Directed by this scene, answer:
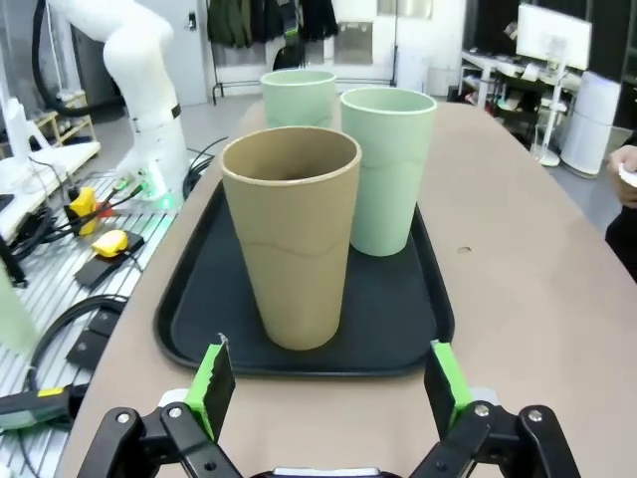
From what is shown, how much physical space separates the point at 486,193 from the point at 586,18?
4801 millimetres

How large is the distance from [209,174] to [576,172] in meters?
3.058

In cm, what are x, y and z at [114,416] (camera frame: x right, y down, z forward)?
(-5.9, 4.7, 8.5)

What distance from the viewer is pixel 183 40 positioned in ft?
11.021

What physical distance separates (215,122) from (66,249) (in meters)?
3.019

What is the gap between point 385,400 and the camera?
0.254 metres

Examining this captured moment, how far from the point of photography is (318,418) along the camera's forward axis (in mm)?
245

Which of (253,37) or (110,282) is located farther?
(253,37)

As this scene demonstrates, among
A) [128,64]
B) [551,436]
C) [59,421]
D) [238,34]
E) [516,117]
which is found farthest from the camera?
[238,34]

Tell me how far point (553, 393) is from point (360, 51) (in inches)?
161.99

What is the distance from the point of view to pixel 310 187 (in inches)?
7.26

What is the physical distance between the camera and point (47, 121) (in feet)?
7.339

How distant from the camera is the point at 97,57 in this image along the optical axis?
13.137 ft

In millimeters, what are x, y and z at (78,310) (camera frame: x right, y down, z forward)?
(-398, 96, 498)

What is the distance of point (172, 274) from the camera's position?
34.2 centimetres

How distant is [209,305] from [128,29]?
21.69 inches

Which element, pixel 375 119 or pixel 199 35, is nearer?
pixel 375 119

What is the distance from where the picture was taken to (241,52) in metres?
3.656

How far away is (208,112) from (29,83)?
198.0cm

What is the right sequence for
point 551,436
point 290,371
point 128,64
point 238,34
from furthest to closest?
1. point 238,34
2. point 128,64
3. point 290,371
4. point 551,436

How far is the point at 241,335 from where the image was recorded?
11.85 inches

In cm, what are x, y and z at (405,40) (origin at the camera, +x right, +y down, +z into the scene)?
(94.7, -234.4, 346.8)

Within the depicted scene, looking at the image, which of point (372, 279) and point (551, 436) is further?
point (372, 279)
